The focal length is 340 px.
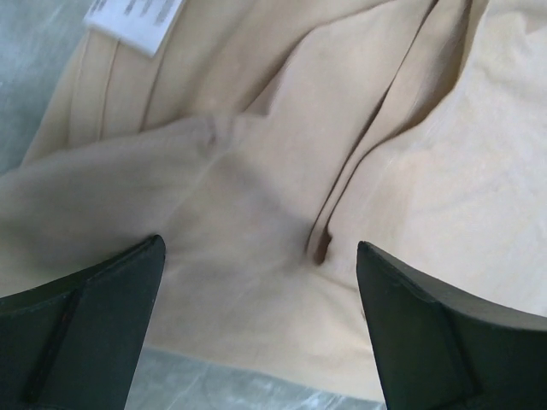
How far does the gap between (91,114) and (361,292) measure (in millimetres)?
126

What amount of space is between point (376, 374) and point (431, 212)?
0.16 metres

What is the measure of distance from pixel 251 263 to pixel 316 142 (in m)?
0.07

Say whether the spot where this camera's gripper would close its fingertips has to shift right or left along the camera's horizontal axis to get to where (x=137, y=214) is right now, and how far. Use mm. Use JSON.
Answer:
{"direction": "left", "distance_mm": 51}

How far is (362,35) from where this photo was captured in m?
0.16

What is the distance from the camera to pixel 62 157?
12.2cm

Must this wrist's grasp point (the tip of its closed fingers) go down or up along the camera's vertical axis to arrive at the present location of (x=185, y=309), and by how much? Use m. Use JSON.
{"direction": "down", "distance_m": 0.037}

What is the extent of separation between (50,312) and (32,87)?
0.08 metres

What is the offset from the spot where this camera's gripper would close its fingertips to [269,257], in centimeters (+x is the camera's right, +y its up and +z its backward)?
(0.4, -1.1, -4.0)

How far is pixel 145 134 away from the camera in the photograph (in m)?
0.13

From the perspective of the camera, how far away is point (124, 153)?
130 mm

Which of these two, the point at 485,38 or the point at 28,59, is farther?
the point at 485,38

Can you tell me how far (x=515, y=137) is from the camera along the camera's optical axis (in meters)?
0.25

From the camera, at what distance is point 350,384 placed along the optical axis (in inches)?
11.41

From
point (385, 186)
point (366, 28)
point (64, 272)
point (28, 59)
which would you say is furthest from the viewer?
point (385, 186)

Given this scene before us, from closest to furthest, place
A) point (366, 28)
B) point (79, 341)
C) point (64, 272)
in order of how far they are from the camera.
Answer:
point (79, 341), point (64, 272), point (366, 28)

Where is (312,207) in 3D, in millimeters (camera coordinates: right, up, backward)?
(22, 0, -188)

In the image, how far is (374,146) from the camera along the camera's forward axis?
0.19 meters

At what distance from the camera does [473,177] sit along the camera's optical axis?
246 mm

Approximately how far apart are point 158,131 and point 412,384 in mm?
122

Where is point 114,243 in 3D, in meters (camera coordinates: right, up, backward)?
(-0.067, -0.016, -0.141)

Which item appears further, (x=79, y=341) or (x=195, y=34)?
(x=195, y=34)

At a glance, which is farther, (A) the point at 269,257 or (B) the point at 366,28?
(A) the point at 269,257

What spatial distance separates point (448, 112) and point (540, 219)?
20.7 centimetres

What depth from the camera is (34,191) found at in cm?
12.1

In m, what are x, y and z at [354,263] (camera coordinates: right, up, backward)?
(0.055, -0.038, -0.223)

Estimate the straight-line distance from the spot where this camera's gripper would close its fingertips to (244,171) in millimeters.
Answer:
37
